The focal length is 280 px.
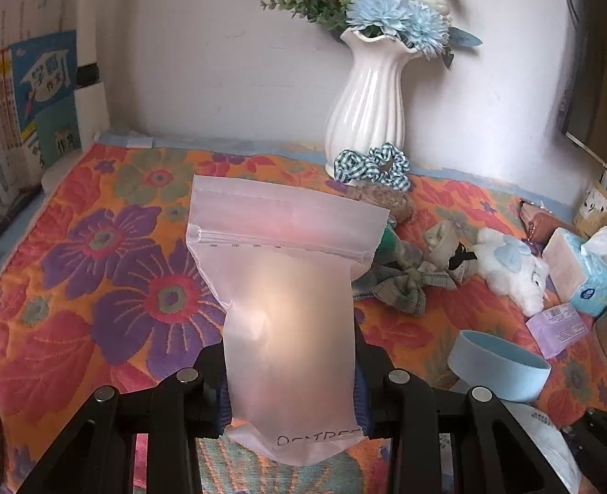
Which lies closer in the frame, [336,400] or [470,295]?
[336,400]

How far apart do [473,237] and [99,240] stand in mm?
360

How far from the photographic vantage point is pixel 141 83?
0.308m

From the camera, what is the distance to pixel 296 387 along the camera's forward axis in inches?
3.14

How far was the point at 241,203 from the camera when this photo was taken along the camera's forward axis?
104 millimetres

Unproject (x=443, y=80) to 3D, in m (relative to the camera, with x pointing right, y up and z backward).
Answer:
(0.213, 0.248, -0.335)

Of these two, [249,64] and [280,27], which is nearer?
[280,27]

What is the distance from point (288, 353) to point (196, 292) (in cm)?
10.7

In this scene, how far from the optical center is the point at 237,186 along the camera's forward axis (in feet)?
0.338

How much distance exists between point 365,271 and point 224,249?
5.8cm

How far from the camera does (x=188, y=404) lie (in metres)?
0.066

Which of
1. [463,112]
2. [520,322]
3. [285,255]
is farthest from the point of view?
[463,112]

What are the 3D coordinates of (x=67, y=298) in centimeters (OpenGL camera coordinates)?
(-16.1, -3.5, -14.2)

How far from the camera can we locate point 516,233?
11.50 inches

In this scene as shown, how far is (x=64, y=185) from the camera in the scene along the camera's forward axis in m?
0.215

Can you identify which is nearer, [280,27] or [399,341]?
[399,341]

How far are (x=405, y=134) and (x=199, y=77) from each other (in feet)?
1.029

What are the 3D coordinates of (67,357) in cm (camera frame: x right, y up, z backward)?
(-13.8, -6.5, -11.4)

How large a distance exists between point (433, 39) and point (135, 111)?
39.7cm

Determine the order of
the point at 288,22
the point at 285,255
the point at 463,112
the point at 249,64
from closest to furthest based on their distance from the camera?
the point at 285,255
the point at 288,22
the point at 249,64
the point at 463,112

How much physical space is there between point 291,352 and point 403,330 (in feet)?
0.367

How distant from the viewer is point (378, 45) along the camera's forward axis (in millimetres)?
208

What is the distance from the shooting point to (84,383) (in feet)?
0.349
